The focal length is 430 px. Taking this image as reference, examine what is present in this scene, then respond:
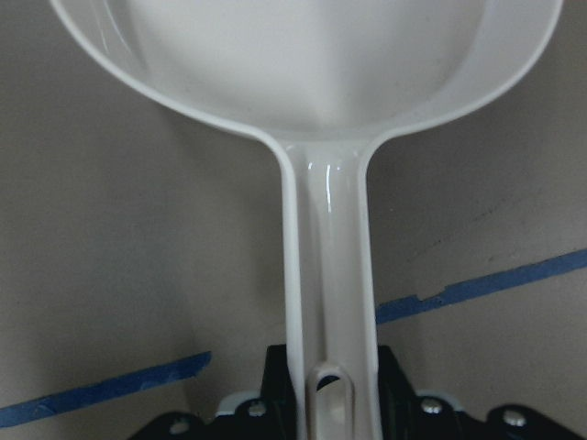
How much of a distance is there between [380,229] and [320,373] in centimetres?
9.7

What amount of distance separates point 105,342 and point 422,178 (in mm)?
179

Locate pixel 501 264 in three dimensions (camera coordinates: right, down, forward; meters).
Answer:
(0.111, 0.023, 0.229)

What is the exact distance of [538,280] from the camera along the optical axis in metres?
0.23

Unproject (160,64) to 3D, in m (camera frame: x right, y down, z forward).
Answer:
(-0.065, -0.075, 0.203)

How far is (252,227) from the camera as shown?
214mm

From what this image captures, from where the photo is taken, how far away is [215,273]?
0.21m

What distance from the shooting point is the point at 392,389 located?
0.414 feet

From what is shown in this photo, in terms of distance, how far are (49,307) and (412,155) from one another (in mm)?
195

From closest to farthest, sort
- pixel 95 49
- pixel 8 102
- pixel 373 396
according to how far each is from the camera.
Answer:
pixel 373 396 → pixel 95 49 → pixel 8 102

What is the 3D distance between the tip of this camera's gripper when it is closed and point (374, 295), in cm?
7.0

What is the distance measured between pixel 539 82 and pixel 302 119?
13.3cm

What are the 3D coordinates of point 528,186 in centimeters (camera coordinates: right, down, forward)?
(12.6, -1.9, 23.0)

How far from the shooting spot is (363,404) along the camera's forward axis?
14.3 centimetres

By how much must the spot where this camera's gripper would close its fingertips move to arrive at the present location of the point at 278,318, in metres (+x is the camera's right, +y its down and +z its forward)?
(-0.021, -0.008, 0.055)

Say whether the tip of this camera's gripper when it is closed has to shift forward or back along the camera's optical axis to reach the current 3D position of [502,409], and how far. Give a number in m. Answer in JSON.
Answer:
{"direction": "back", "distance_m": 0.051}

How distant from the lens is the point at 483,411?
22.9 cm

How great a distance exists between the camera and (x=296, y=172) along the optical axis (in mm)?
154

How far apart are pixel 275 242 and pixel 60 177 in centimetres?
10.8

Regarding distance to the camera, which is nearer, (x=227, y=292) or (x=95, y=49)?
(x=95, y=49)

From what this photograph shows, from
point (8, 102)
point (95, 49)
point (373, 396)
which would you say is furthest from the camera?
point (8, 102)

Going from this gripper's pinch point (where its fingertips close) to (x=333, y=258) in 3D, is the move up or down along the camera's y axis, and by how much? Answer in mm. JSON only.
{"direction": "up", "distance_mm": 44}

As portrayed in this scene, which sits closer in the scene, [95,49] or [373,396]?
[373,396]

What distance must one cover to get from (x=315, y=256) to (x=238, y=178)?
77 millimetres

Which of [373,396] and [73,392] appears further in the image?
[73,392]

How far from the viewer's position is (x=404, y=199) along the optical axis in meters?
0.22

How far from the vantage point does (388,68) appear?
0.21m
